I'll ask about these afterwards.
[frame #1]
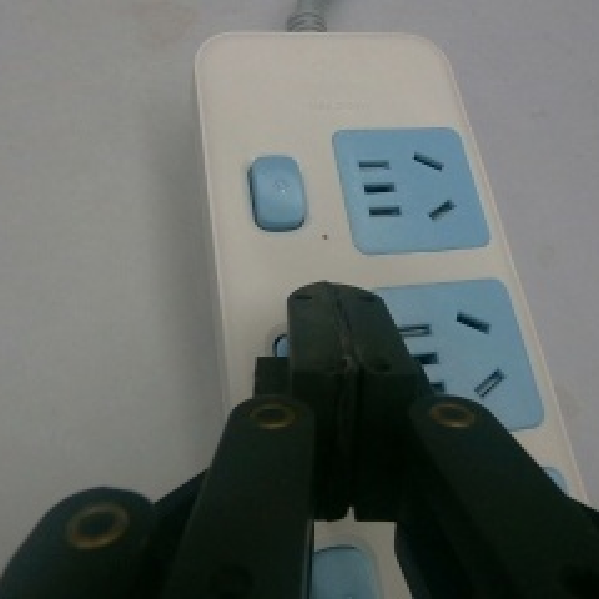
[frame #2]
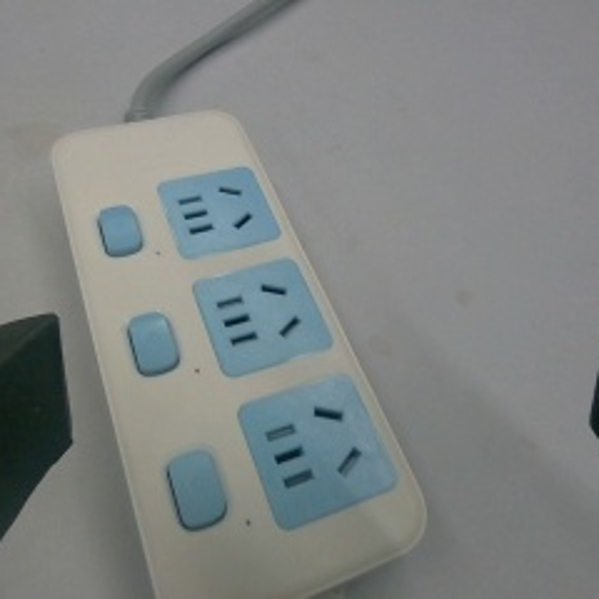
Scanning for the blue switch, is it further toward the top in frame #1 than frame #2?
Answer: Yes.
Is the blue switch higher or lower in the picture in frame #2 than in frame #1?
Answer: Lower.
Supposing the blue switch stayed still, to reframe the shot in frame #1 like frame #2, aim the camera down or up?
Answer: Up.
